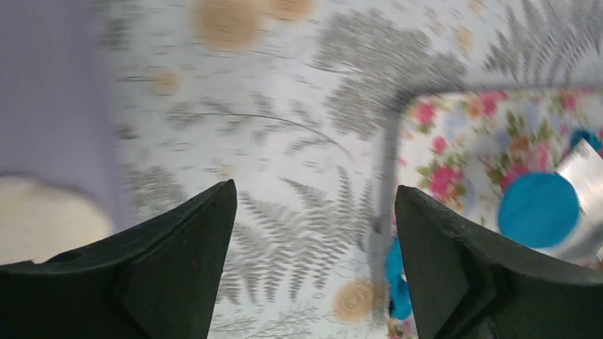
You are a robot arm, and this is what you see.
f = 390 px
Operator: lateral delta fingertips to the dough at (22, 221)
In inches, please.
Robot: Left: 6.2 in
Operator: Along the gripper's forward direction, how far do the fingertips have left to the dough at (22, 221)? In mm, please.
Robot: Around 19 mm
